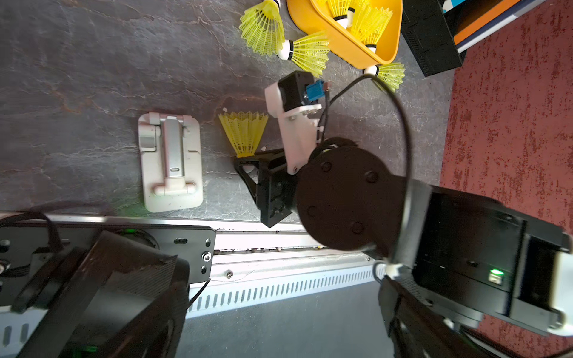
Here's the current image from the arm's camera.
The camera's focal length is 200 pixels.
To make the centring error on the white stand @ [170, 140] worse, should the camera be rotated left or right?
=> right
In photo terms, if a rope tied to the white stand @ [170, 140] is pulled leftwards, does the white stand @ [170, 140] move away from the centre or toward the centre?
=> away from the centre
